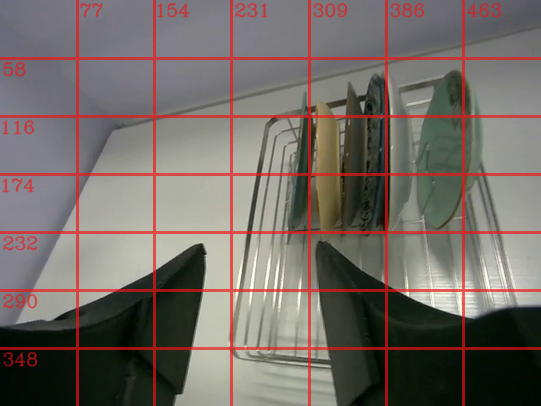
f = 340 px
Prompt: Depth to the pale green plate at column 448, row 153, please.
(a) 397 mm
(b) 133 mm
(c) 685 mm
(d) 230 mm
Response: (a) 397 mm

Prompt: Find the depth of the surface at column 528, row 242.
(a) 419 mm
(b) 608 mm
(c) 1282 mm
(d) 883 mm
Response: (a) 419 mm

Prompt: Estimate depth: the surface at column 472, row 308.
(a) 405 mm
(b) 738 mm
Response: (a) 405 mm

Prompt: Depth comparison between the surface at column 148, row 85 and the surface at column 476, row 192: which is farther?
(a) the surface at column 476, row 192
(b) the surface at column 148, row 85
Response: (b) the surface at column 148, row 85

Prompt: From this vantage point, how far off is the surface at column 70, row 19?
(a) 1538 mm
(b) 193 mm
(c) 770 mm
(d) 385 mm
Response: (c) 770 mm

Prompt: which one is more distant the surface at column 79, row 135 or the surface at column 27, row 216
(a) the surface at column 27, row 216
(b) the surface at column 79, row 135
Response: (b) the surface at column 79, row 135

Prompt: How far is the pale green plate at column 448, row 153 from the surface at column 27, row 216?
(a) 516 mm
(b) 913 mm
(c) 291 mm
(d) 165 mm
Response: (b) 913 mm

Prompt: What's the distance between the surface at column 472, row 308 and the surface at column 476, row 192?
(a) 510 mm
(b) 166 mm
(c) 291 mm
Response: (b) 166 mm

